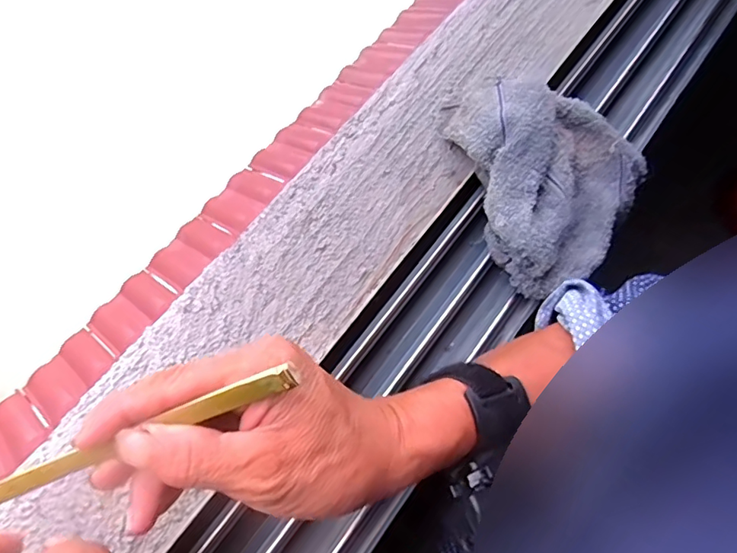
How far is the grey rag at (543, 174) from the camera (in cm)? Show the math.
Opposite edges: (489, 79), (586, 277)
True size ≈ 16.8 cm
Apparent size = √((586 - 489)² + (277 - 79)²) = 220 px
Focal length ≈ 530 px
Depth = focal length × true size / apparent size = 530 × 16.8 / 220 = 40.5 cm
